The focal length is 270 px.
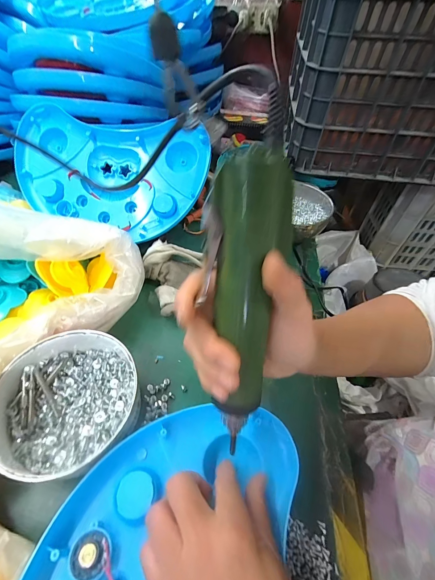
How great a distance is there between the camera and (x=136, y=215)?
470mm

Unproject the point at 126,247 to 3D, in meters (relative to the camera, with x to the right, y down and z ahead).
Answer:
(-0.123, -0.057, 0.366)

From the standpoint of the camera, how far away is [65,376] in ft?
1.03

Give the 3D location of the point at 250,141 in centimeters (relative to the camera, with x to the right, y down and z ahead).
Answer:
(7.8, -35.9, 66.7)

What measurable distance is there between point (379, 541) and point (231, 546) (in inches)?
5.97

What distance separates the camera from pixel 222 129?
66.0 centimetres

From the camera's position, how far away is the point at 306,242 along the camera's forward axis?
0.52 m

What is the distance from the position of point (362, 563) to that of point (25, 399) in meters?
0.36

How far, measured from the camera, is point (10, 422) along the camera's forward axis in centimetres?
27.3

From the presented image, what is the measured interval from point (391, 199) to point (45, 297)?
84.7cm

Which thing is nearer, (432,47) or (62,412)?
(62,412)

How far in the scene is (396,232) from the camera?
0.76 m

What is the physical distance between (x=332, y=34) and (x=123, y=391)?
22.78 inches

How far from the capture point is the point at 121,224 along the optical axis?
473 millimetres

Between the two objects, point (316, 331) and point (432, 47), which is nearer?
point (316, 331)

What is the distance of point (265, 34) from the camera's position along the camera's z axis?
72.0 cm

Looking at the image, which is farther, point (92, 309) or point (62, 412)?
point (92, 309)

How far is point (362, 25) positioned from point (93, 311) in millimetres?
569

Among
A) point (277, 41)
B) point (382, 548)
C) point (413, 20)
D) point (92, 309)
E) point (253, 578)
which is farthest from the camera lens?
point (277, 41)

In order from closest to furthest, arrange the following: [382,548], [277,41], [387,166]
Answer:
1. [382,548]
2. [387,166]
3. [277,41]

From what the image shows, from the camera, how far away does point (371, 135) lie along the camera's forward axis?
0.52 meters

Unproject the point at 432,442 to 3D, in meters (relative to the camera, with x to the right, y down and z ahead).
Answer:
(0.143, 0.102, 0.181)

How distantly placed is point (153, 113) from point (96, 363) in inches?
19.22
